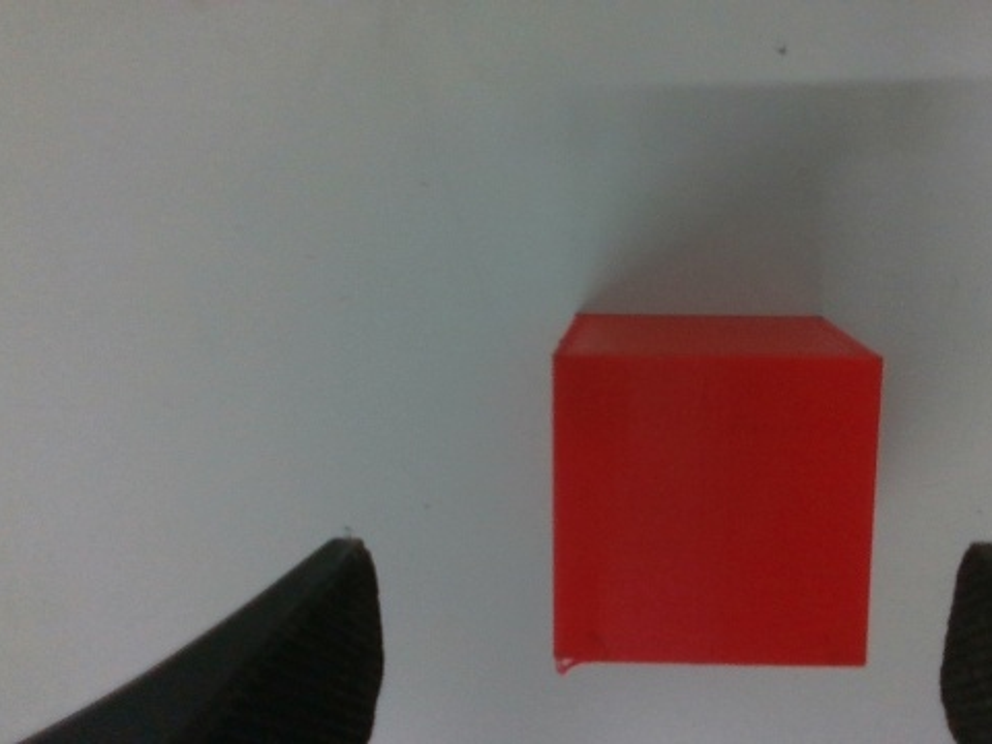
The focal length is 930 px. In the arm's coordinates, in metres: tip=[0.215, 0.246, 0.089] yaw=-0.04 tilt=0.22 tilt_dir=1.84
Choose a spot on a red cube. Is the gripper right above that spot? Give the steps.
Red cube: at (711, 492)
Going straight down, the gripper lands at: (662, 542)
Offset right in the image ≈ 0.008 m
Offset up in the image ≈ 0.008 m
Image right, in the arm's axes = (cos(yaw), sin(yaw)) = (cos(-0.04), sin(-0.04)) = (0.999, -0.040)
Image up, in the arm's axes = (-sin(yaw), cos(yaw)) = (0.040, 0.999)
Move = offset right · image right + offset up · image up = 0.008 · (0.999, -0.040) + 0.008 · (0.040, 0.999) = (0.008, 0.008) m
Target = tip + move = (0.215, 0.246) + (0.008, 0.008) = (0.223, 0.254) m
Distance to move = √(0.008² + 0.008²) = 0.011 m
Lined up (within 0.02 m)? 0.011 < 0.02, so yes
